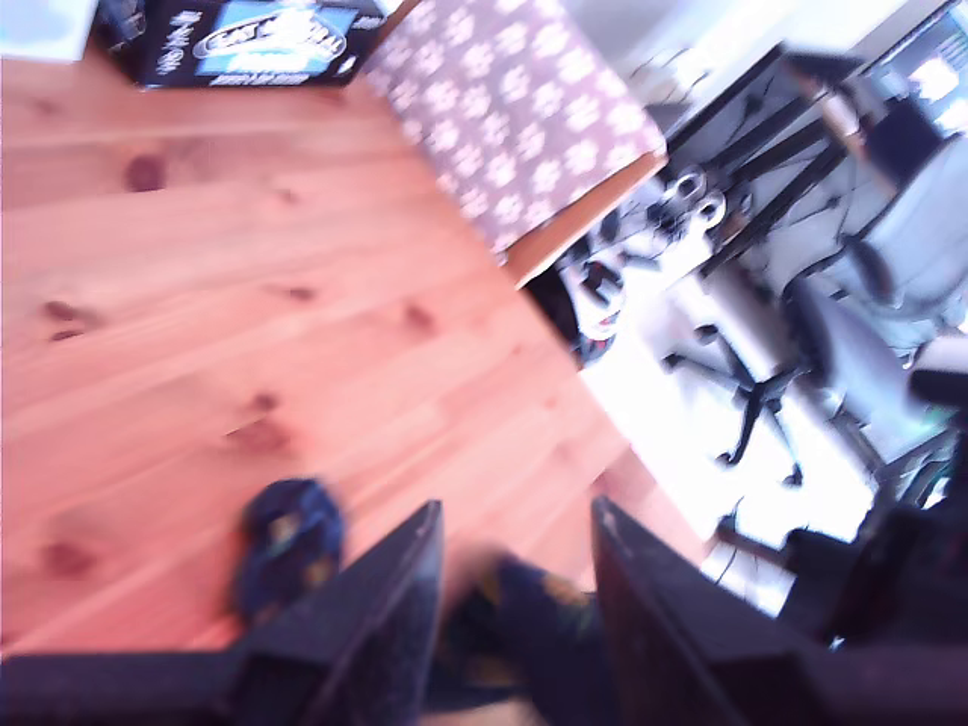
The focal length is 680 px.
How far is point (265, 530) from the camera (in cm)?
39.7
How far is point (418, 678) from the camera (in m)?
0.112
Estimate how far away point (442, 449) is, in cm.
53.7
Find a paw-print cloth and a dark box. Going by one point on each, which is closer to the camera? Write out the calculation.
Paw-print cloth: at (522, 120), depth ≈ 72.6 cm
Dark box: at (167, 41), depth ≈ 51.6 cm
Comparison: 51.6 < 72.6
Answer: dark box
